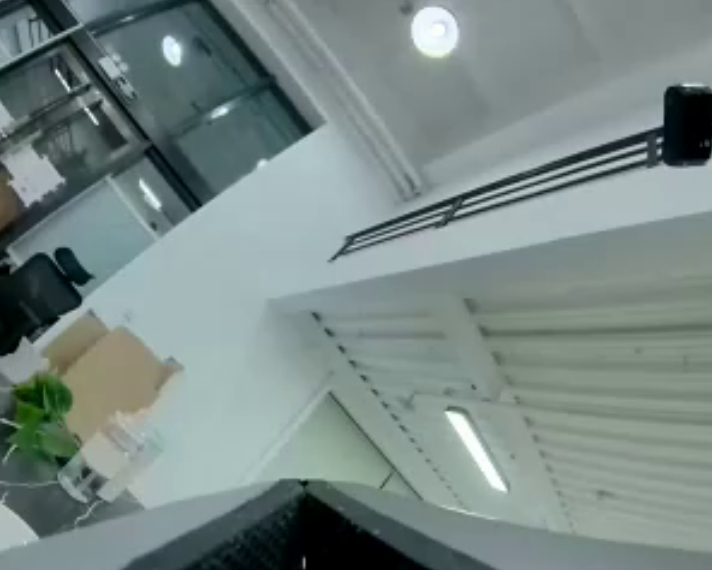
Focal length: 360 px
The distance from the camera to the point at column 489, row 280 comes out to 6.2 feet.
From where the picture was taken, the point at column 412, row 371 is about 10.9 feet away.
From where the picture was taken, the point at column 578, row 381 is about 7.2 feet away.
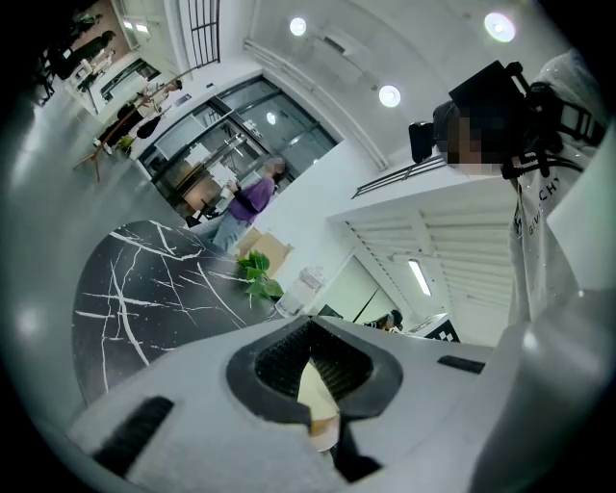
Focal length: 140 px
The distance from the camera to the point at column 359, row 225 comes out to 10.8 feet.
From where the picture was taken, the point at column 398, row 142 is about 9.2 feet away.
From where the picture was taken, the point at column 424, row 281 is about 7.6 feet away.
